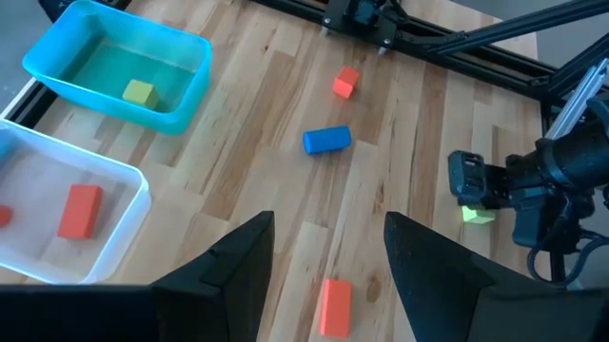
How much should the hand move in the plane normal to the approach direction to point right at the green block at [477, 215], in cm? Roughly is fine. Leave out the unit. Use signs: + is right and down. [+22, +14]
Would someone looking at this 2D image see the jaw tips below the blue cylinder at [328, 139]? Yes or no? yes
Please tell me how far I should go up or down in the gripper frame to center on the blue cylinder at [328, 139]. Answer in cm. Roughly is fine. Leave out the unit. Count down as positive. +4
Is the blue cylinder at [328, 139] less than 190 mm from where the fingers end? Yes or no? no
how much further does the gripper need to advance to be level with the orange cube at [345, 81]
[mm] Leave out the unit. 383
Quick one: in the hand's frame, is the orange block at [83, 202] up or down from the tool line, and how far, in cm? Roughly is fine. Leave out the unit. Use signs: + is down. +9
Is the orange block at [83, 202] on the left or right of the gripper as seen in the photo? left
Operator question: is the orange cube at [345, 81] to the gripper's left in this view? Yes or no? no
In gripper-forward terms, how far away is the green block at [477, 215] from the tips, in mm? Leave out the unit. 276
